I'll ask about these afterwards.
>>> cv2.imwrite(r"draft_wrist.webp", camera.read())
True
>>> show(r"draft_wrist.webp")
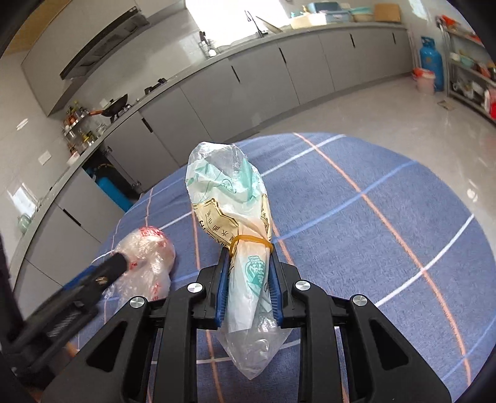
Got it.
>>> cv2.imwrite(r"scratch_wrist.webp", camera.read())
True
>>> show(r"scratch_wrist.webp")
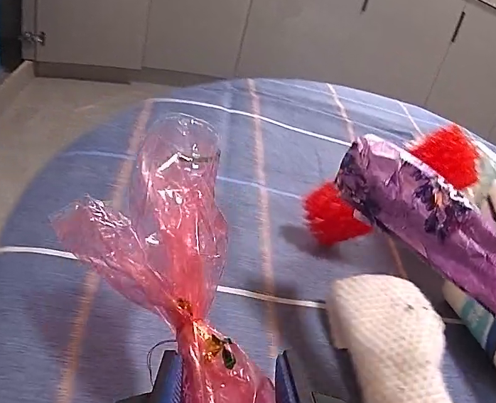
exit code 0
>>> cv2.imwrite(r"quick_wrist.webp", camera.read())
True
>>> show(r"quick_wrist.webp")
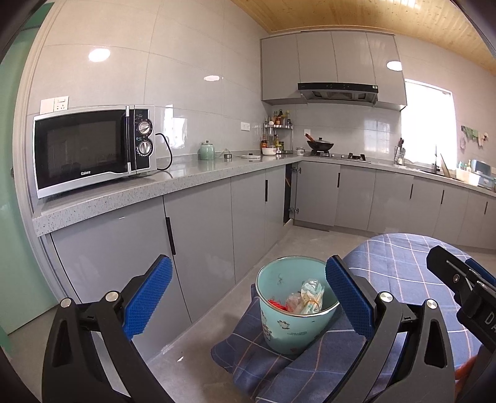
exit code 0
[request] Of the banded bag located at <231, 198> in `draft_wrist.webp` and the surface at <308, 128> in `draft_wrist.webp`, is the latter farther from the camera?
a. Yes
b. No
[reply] a
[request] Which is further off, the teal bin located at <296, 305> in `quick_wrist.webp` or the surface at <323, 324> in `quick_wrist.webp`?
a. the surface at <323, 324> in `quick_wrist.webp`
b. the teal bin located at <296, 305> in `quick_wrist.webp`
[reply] b
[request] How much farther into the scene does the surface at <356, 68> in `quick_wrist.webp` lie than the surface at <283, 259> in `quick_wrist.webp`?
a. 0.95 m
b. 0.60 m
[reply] a
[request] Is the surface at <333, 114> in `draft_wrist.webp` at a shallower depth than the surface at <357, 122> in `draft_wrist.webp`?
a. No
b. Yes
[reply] a
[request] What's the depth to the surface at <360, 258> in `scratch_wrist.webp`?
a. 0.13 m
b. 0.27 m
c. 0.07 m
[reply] b
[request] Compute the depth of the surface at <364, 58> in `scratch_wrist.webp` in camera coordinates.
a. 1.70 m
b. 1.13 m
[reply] a
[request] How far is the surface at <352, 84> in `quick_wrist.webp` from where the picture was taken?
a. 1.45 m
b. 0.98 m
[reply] a
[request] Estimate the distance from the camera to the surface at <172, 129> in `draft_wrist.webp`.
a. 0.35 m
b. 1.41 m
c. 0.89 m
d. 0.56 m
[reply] b
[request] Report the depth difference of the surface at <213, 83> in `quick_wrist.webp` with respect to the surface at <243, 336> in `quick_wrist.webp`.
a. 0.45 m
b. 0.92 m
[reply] b
